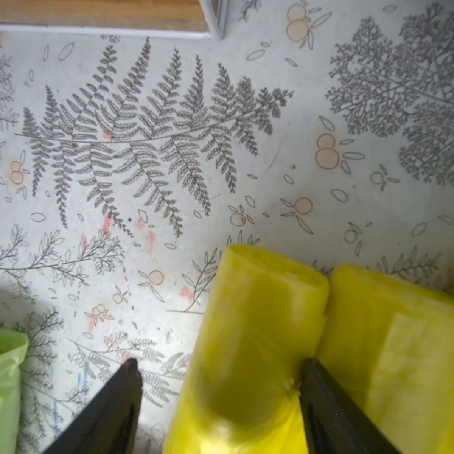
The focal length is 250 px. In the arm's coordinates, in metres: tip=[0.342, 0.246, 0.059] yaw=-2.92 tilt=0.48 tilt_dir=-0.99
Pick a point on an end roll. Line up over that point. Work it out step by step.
End roll: at (254, 314)
Where the gripper would land: (222, 372)
Offset right in the picture ≈ 0.012 m
Offset up in the picture ≈ 0.022 m
Picture right, in the arm's axes = (cos(yaw), sin(yaw)) = (cos(-2.92), sin(-2.92)) = (-0.976, -0.220)
Picture up, in the arm's axes = (-sin(yaw), cos(yaw)) = (0.220, -0.976)
Move = offset right · picture right + offset up · picture up = 0.012 · (-0.976, -0.220) + 0.022 · (0.220, -0.976) = (-0.007, -0.024) m
New position = tip + move = (0.342, 0.246) + (-0.007, -0.024) = (0.335, 0.222) m
Length of the move = √((-0.007)² + (-0.024)²) = 0.025 m
Lined up to begin with (within 0.02 m)? 0.025 ≥ 0.02, so no
